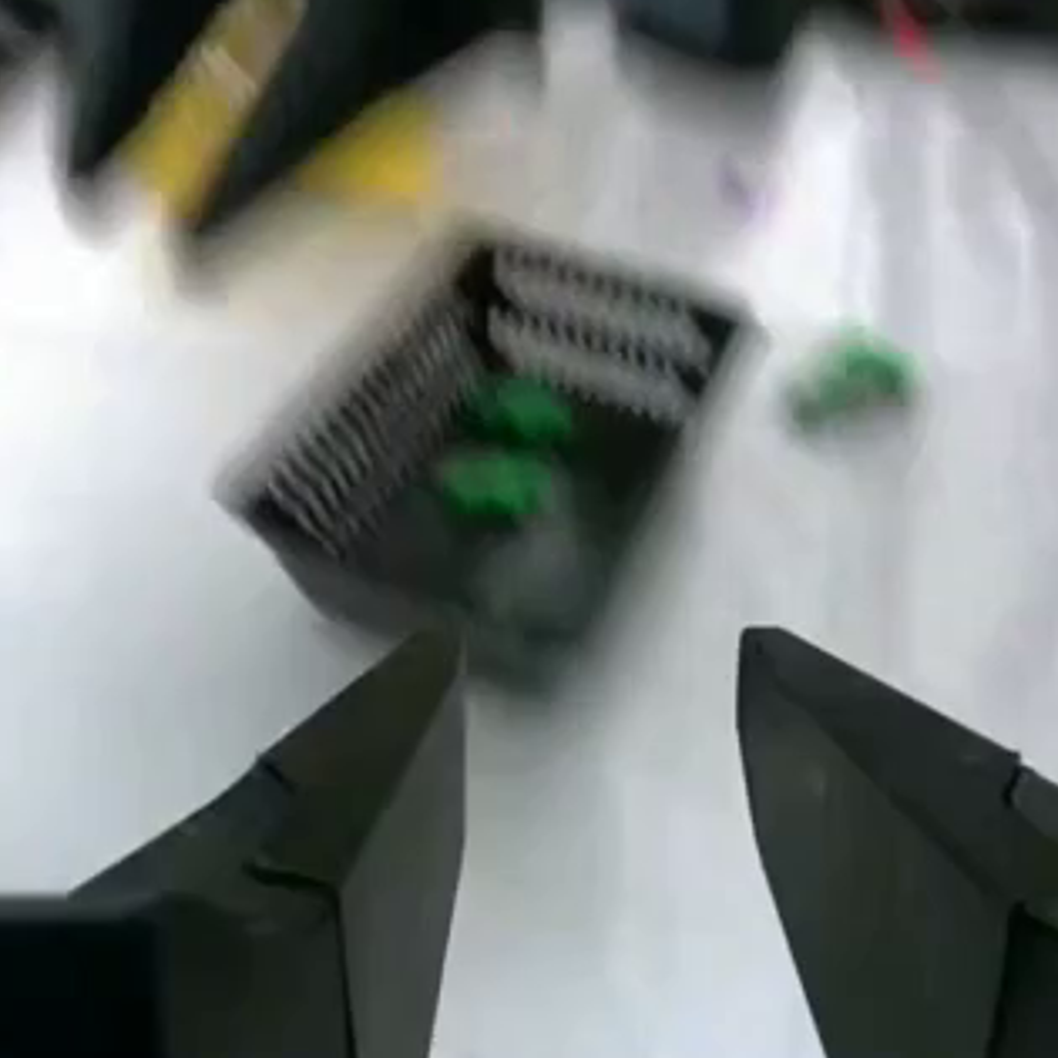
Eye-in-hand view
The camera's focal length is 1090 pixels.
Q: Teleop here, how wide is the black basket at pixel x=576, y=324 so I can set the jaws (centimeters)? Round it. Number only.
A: 11
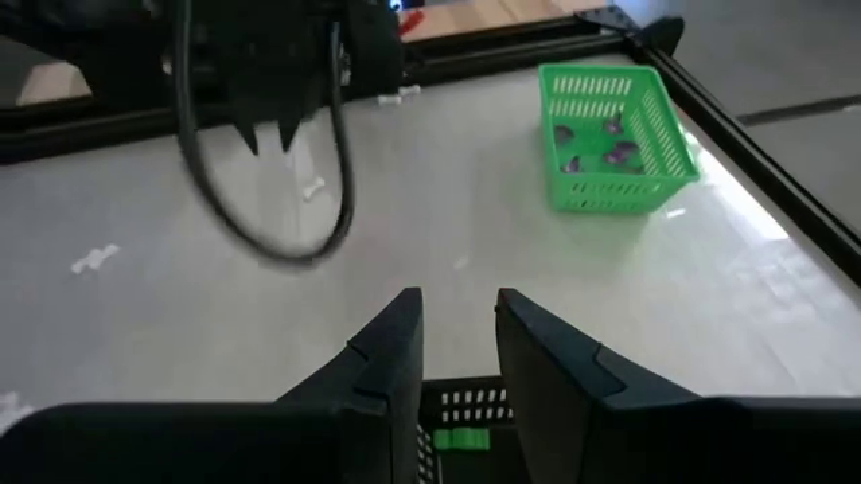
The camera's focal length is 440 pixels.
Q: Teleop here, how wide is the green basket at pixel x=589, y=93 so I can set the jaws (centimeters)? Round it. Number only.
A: 11
